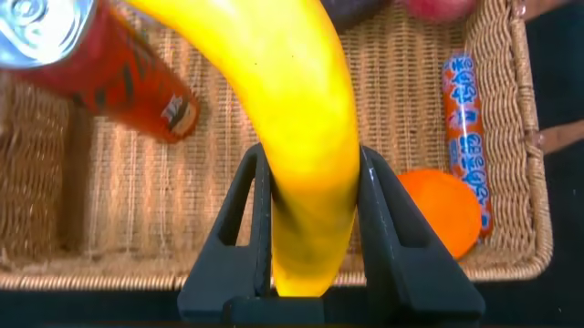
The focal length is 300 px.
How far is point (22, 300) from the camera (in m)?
0.254
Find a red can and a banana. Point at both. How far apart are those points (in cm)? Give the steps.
Red can: at (79, 54), depth ≈ 12.8 cm
Banana: at (268, 40), depth ≈ 8.5 cm
Gap in the image plane ≈ 8.7 cm
Depth gap = 12.8 − 8.5 = 4.3 cm
Distance = √(gap in the image plane² + depth gap²) = √(8.7² + 4.3²) = 9.7 cm
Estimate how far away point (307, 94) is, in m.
0.091
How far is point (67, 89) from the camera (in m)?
0.141
